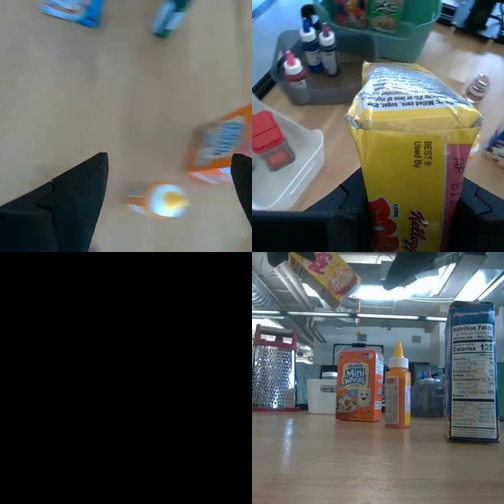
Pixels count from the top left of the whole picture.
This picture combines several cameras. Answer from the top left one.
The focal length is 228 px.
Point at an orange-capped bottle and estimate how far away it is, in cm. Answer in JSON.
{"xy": [162, 199], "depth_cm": 19.2}
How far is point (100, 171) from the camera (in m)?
0.093
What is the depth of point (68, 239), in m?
0.067
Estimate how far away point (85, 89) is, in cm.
29.5
